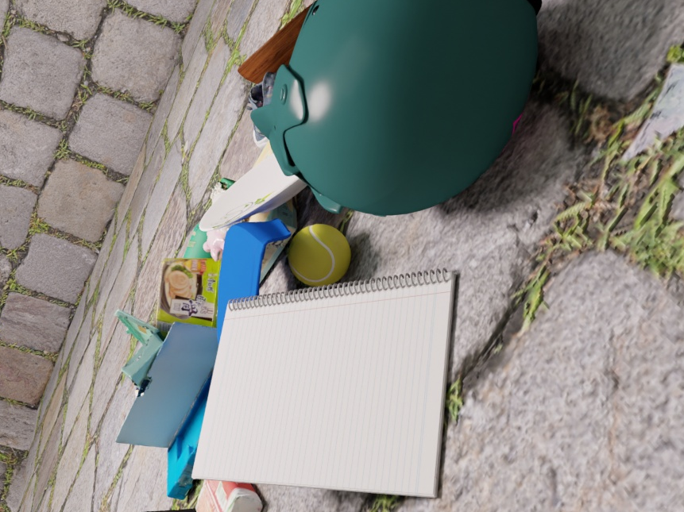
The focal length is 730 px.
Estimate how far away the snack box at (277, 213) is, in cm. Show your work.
Edges: (269, 144), (261, 284)
Real size ≈ 19.8 cm
Size in the image = sqrt((269 - 261)^2 + (284 - 144)^2) = 140 px
Distance = focal length * real size / size in the image = 730 * 19.8 / 140 = 103.2 cm
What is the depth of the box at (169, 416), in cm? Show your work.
Edges: (206, 325), (169, 496)
Real size ≈ 23.2 cm
Size in the image = sqrt((206 - 169)^2 + (496 - 325)^2) = 175 px
Distance = focal length * real size / size in the image = 730 * 23.2 / 175 = 96.8 cm
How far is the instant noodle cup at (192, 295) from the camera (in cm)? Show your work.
Edges: (166, 258), (166, 332)
Real size ≈ 10.8 cm
Size in the image = 332 - 258 = 74 px
Distance = focal length * real size / size in the image = 730 * 10.8 / 74 = 106.5 cm
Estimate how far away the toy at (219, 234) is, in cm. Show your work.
Edges: (223, 183), (212, 258)
Real size ≈ 10.7 cm
Size in the image = sqrt((223 - 212)^2 + (258 - 183)^2) = 76 px
Distance = focal length * real size / size in the image = 730 * 10.7 / 76 = 102.8 cm
